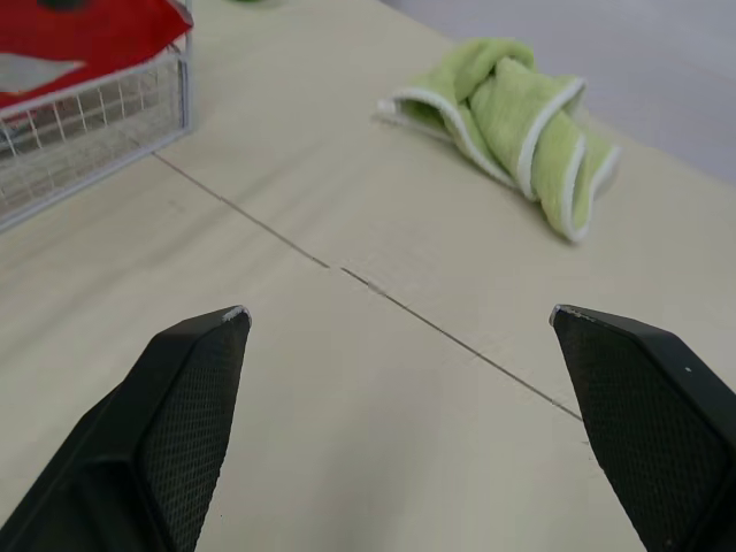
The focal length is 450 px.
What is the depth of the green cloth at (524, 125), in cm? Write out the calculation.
Real span ≈ 17.9 cm
Edge pixels: (437, 66), (606, 180)
Span in the image = sqrt((606 - 437)^2 + (180 - 66)^2) = 204 px
Depth = focal length * real span / span in the image = 450 * 17.9 / 204 = 39.5 cm
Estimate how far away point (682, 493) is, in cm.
6.2
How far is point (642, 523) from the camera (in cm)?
7.1
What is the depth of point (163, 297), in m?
0.24
